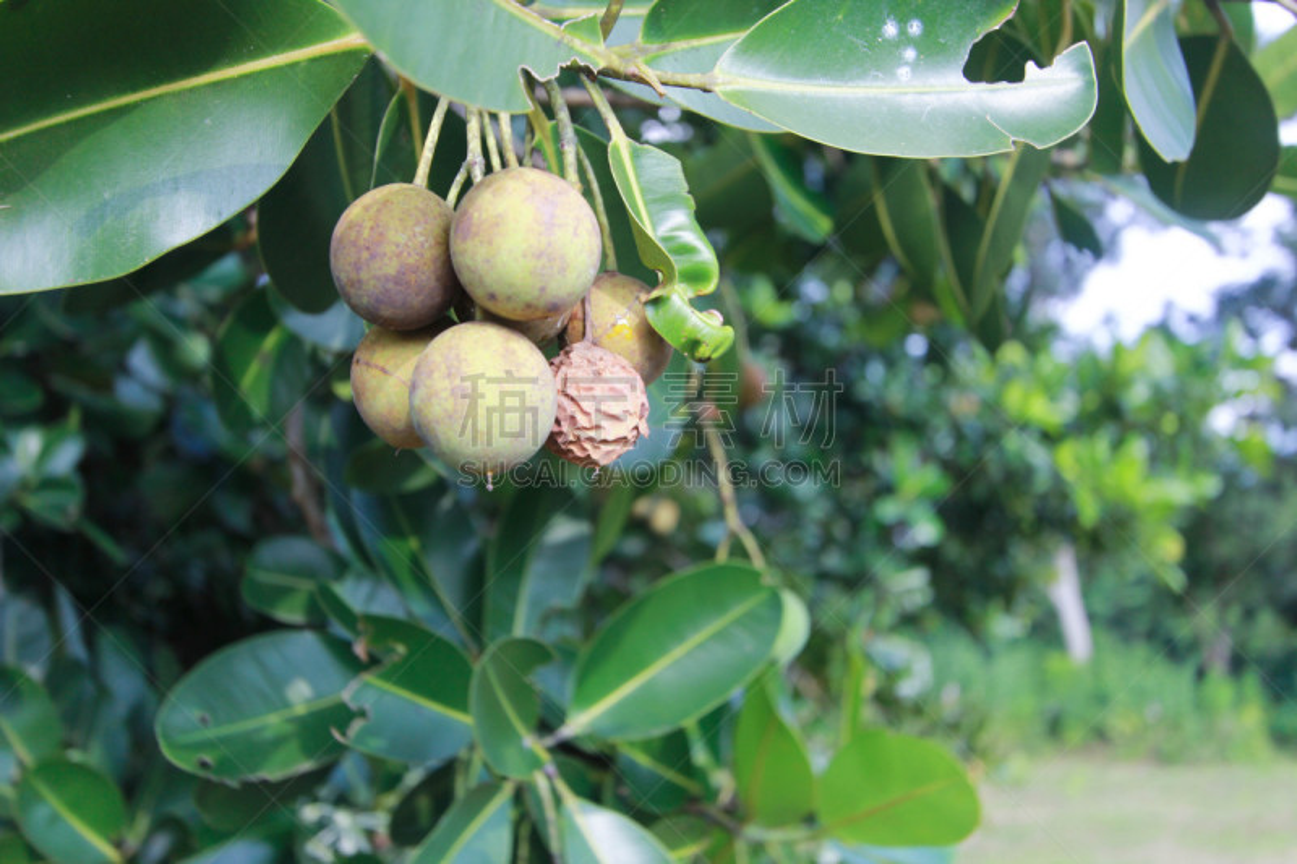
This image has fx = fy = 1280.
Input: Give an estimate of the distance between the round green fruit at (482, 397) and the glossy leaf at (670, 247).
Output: 5.7 cm
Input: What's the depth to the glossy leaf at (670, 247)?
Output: 30.0 cm
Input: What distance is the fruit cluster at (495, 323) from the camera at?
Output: 30.1 cm
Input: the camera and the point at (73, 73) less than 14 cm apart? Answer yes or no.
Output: no
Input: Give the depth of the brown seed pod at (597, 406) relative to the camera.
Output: 30.7 cm
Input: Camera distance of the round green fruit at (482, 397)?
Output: 28.7 cm
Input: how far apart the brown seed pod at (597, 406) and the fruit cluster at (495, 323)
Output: 3.1 cm
